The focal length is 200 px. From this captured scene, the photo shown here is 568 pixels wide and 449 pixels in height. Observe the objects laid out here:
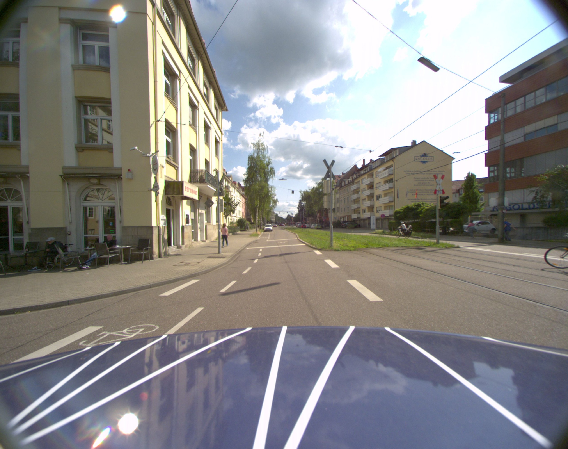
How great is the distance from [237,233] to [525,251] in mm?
30121

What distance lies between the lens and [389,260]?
846cm

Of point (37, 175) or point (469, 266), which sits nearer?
point (469, 266)

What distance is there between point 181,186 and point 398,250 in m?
12.1

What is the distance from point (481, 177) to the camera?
7533 cm

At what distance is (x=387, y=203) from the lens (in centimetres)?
4358

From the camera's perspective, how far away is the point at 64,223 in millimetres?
8778

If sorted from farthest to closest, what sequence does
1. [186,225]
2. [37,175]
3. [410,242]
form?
1. [410,242]
2. [186,225]
3. [37,175]

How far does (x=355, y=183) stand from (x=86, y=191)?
60.6 m

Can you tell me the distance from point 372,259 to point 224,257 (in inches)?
285

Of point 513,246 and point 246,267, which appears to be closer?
point 246,267

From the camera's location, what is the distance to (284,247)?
47.9 ft

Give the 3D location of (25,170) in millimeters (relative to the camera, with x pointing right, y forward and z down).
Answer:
(-11079, 8514, -2394)

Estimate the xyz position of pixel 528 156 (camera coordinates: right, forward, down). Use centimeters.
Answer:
(3284, 2691, -941)

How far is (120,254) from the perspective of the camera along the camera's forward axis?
9.04m

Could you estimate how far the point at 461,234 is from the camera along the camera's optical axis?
68.8 ft

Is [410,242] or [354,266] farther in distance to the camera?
[410,242]

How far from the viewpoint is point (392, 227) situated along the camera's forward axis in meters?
32.2

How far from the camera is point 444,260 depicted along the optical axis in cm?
806

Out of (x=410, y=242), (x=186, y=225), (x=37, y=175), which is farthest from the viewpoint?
(x=410, y=242)

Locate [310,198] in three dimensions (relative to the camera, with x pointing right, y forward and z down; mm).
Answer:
(8347, 66429, -9547)

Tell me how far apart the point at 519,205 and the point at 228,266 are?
4023 centimetres

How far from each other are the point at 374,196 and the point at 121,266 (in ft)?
166
